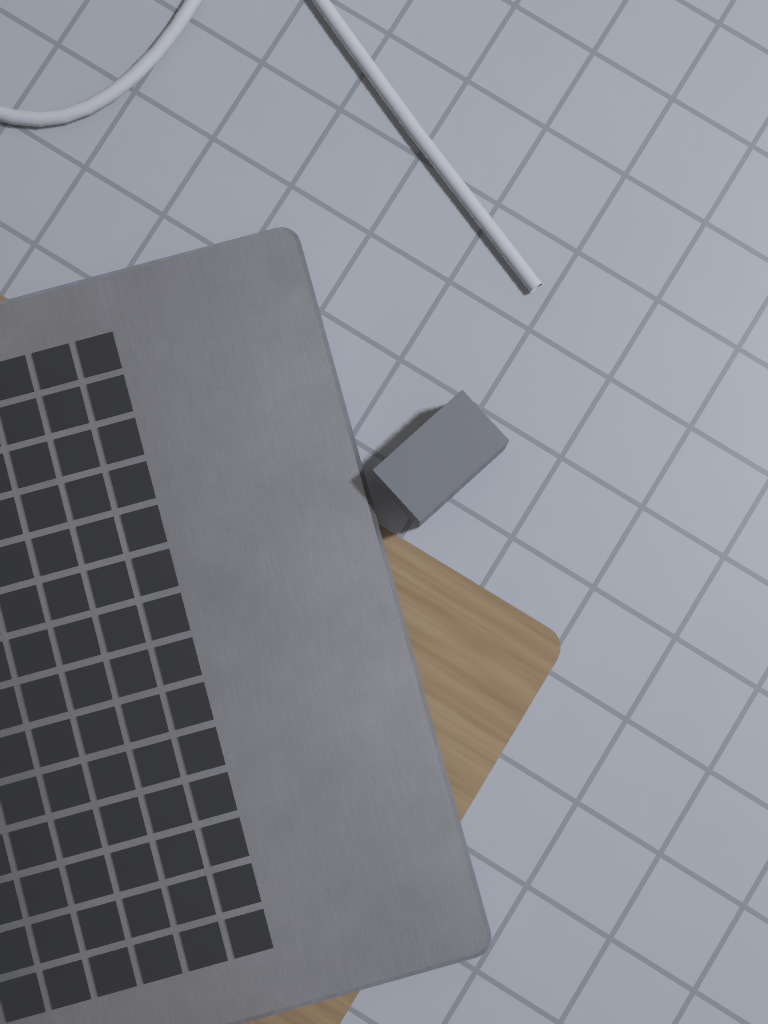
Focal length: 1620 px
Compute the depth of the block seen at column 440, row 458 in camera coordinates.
~66.3 cm

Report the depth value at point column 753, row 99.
~70.7 cm

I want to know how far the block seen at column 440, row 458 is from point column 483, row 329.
~6.8 cm

